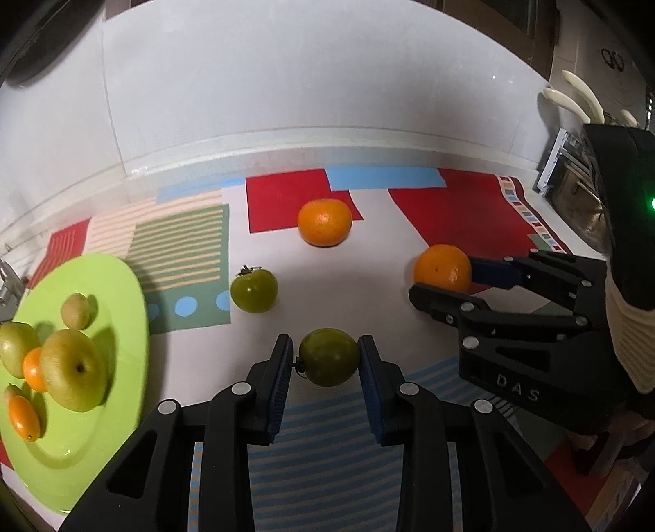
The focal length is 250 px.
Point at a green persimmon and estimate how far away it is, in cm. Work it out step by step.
Pixel: (328, 357)
Endpoints: (301, 341), (354, 373)
Apparent size = sqrt((354 - 301)**2 + (373 - 341)**2) = 62 px
Real size ~ 2.8 cm
Depth = focal length * real size / apparent size = 250 * 2.8 / 62 = 11.3 cm
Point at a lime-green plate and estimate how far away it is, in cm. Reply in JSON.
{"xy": [119, 287], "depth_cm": 14.0}
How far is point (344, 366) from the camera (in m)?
0.106
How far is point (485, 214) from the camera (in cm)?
25.8
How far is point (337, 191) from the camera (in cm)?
25.2
